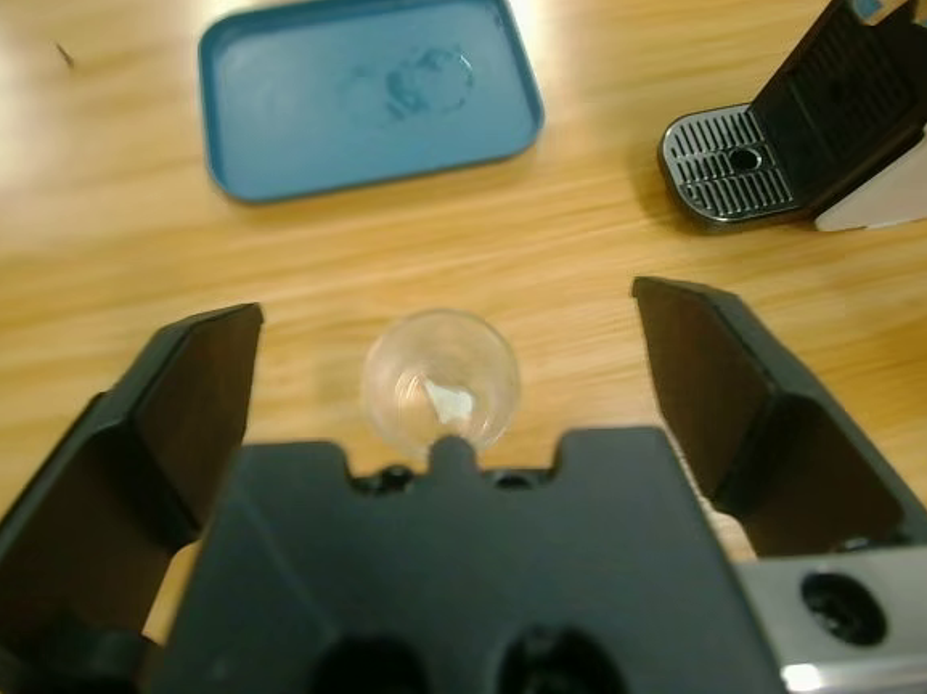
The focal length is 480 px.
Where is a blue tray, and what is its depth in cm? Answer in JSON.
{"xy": [334, 92], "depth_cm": 35.6}
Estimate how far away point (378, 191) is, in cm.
33.6
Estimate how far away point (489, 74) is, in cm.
36.0
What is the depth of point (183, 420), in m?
0.085
